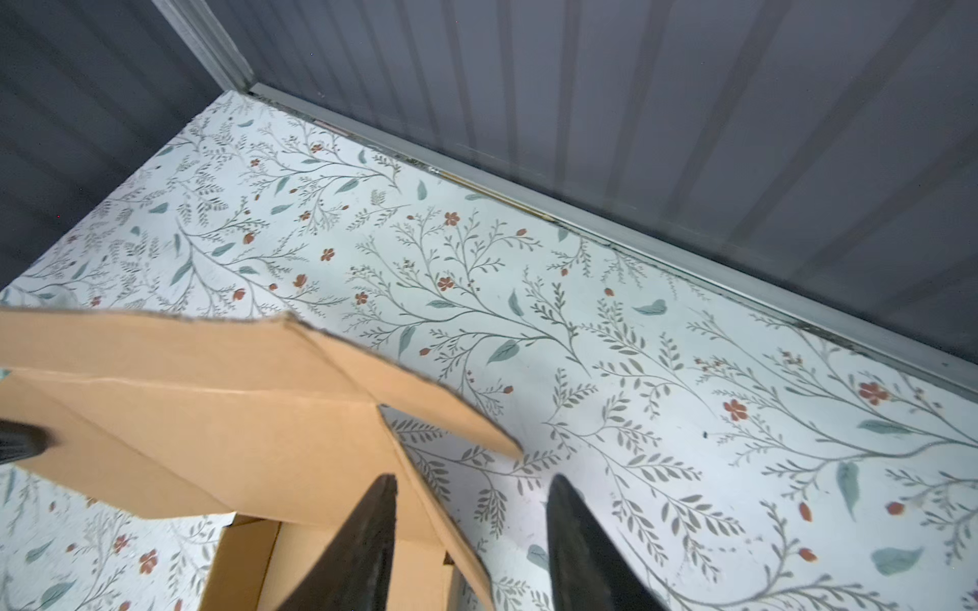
The approach depth from the fingertips to the brown corrugated cardboard box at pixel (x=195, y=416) is about 3.9 cm.
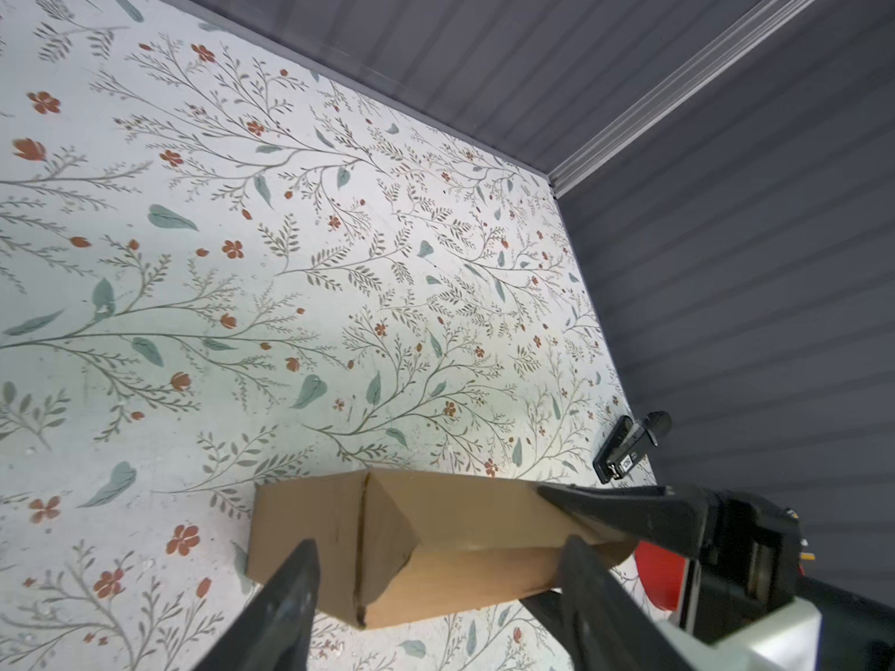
The approach depth from the fingertips to the paper box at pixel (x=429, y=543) is about 2.1 cm.
